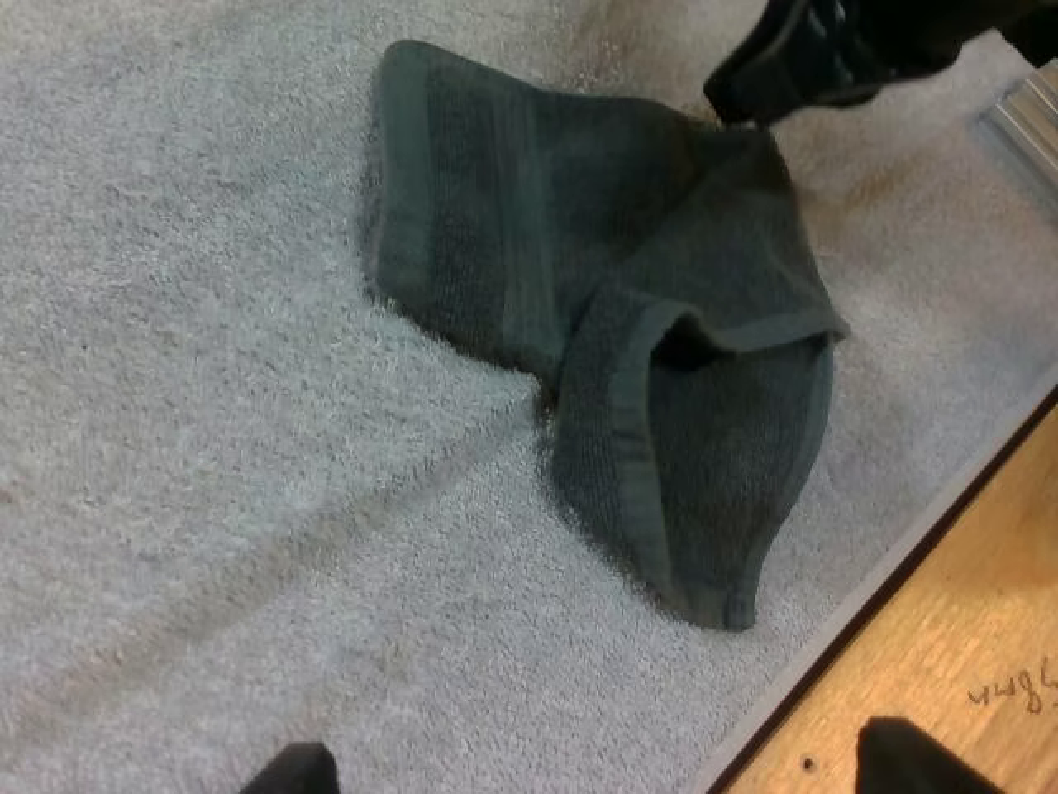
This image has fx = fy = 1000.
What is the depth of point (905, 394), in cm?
42.2
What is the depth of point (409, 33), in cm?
40.3
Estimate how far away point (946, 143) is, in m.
0.496
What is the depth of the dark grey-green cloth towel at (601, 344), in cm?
38.9
